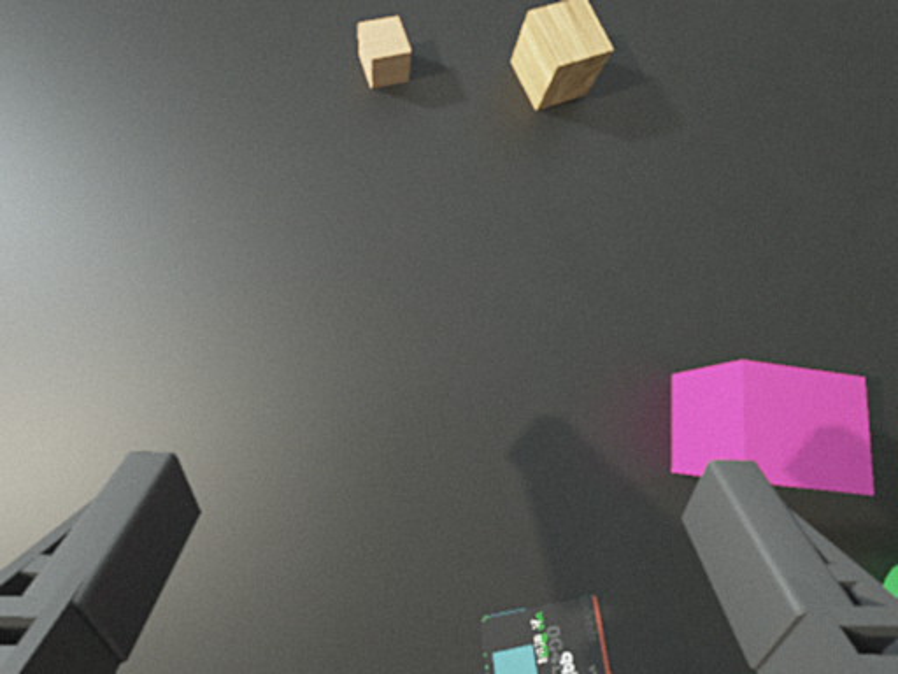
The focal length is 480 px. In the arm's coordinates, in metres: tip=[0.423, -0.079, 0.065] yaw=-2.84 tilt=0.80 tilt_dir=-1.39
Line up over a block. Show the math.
Block: pixel (774, 423)
Spot straight below the gripper: (411, 460)
Gap right in the image ≈ 0.142 m
Gap up in the image ≈ 0.018 m
Image right, in the arm's axes = (cos(yaw), sin(yaw)) = (cos(-2.84), sin(-2.84)) = (-0.955, -0.297)
Image up, in the arm's axes = (-sin(yaw), cos(yaw)) = (0.297, -0.955)
Move = gap right × image right + gap up × image up = 0.142 × (-0.955, -0.297) + 0.018 × (0.297, -0.955) = (-0.130, -0.059) m
Target = tip + move = (0.423, -0.079) + (-0.130, -0.059) = (0.293, -0.138) m
Distance to move = √((-0.130)² + (-0.059)²) = 0.143 m
Already lined up (within 0.02 m)? 0.143 ≥ 0.02, so no
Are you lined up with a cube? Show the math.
Cube: pixel (384, 51)
Spot straight below the gripper: (411, 460)
Gap right in the image ≈ -0.020 m
Gap up in the image ≈ 0.194 m
Image right, in the arm's axes = (cos(yaw), sin(yaw)) = (cos(-2.84), sin(-2.84)) = (-0.955, -0.297)
Image up, in the arm's axes = (-sin(yaw), cos(yaw)) = (0.297, -0.955)
Move = gap right × image right + gap up × image up = -0.020 × (-0.955, -0.297) + 0.194 × (0.297, -0.955) = (0.077, -0.179) m
Target = tip + move = (0.423, -0.079) + (0.077, -0.179) = (0.500, -0.258) m
Distance to move = √(0.077² + (-0.179)²) = 0.195 m
Lined up (within 0.02 m)? 0.195 ≥ 0.02, so no
